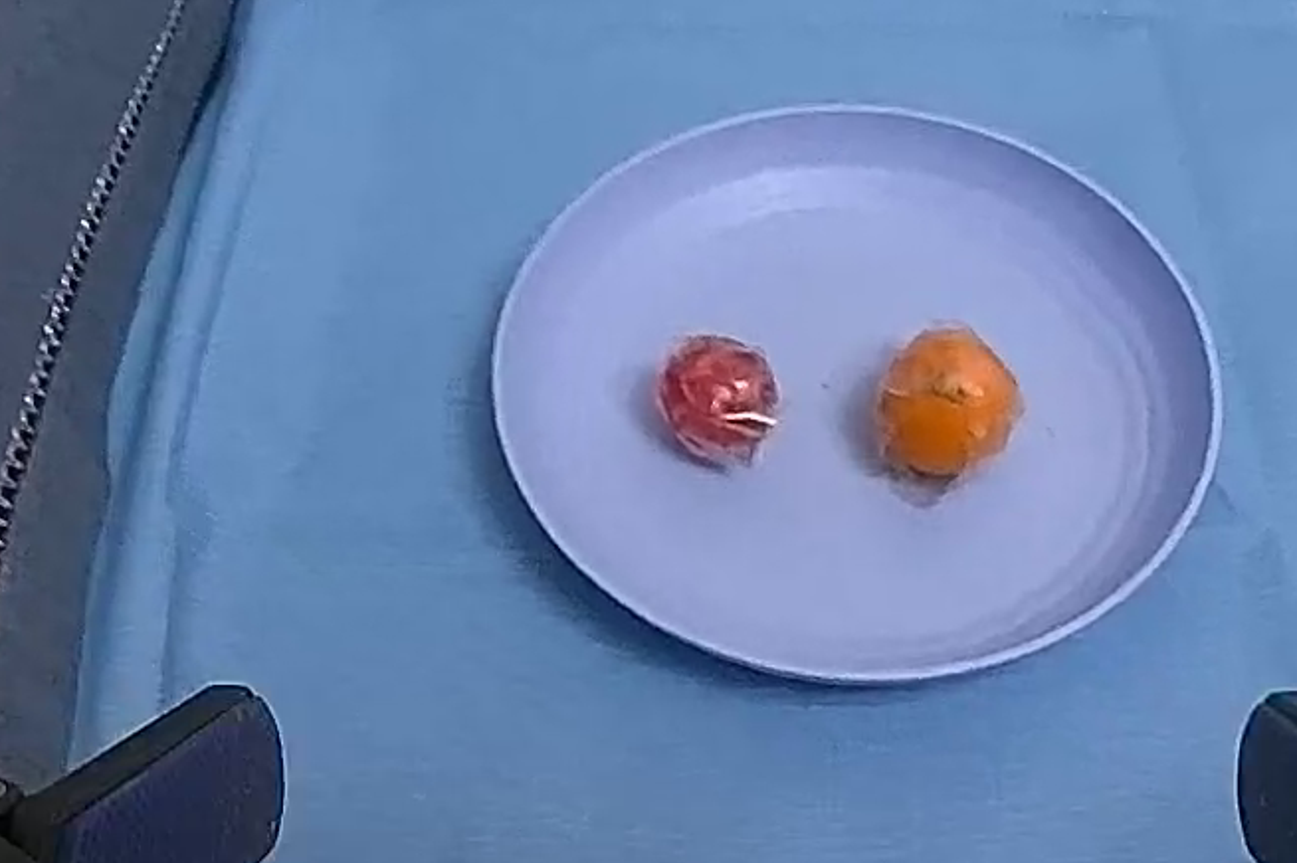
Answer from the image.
[request] If a lid made to fit the lavender plate at pixel <818, 234> were put over the plastic-wrapped red fruit at pixel <719, 404>, would it be too small?
[reply] No
[request] Which would be easier to squeeze onto a nearly full shelf, the plastic-wrapped red fruit at pixel <719, 404> or the lavender plate at pixel <818, 234>?
[reply] The plastic-wrapped red fruit
